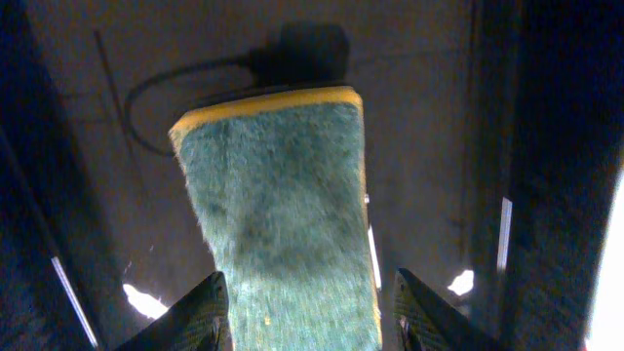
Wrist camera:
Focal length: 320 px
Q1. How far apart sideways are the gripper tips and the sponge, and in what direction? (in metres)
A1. About 0.009 m to the left, I think.

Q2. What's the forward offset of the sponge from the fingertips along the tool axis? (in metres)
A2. 0.009 m along the approach axis.

